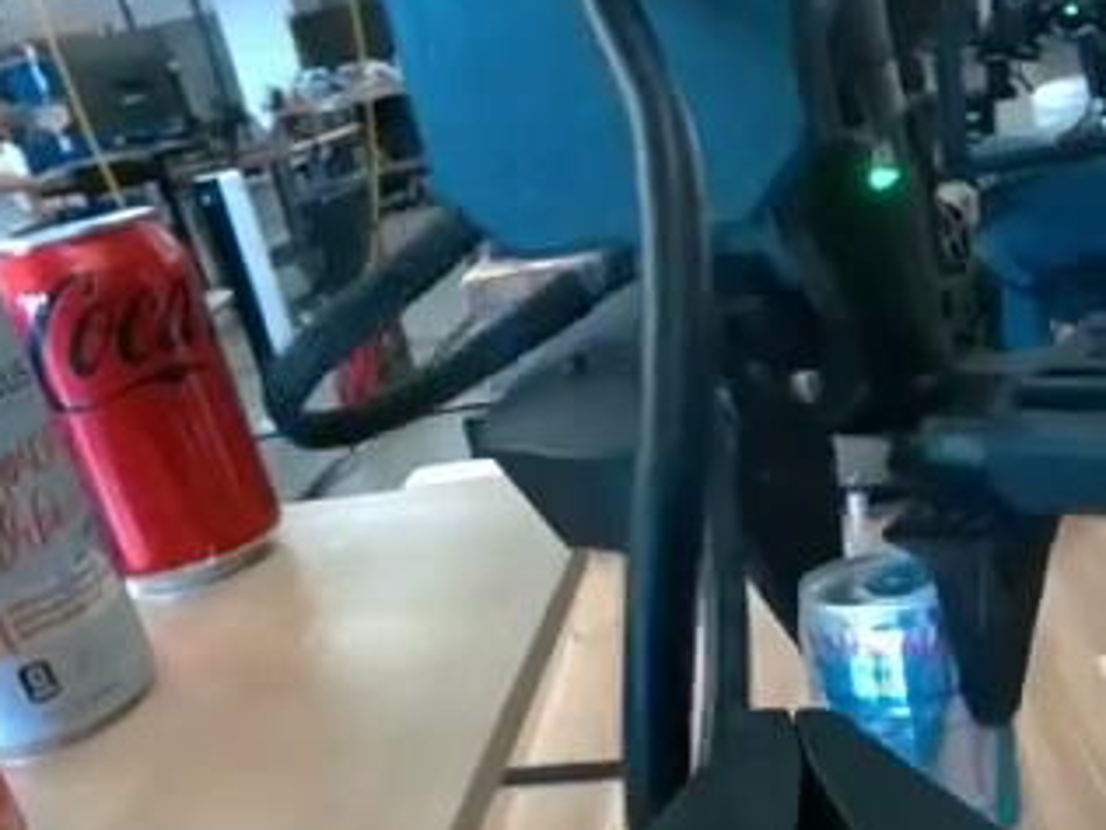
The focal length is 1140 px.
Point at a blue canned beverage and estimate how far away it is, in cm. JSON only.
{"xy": [876, 642], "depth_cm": 25.0}
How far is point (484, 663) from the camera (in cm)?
32.0
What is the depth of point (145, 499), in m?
0.385
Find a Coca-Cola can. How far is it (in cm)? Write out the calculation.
Position in the image: (99, 281)
Edges: (74, 226), (224, 573)
Size in pixels = √((224 − 74)² + (573 − 226)²) = 378 px
True size ≈ 12.3 cm
Depth = focal length × true size ÷ size in pixels = 1140 × 12.3 ÷ 378 = 37.1 cm
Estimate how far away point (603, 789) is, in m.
0.503
